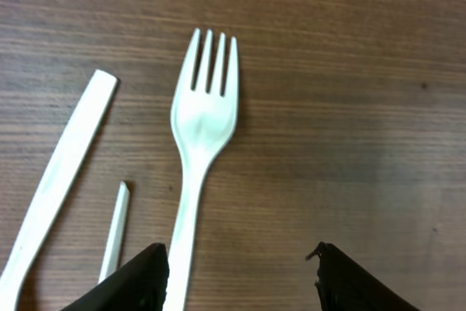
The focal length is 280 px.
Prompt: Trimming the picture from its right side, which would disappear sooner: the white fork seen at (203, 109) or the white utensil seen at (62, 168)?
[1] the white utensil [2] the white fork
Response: [2]

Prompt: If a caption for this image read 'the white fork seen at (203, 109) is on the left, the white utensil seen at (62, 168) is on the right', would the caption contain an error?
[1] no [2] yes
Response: [2]

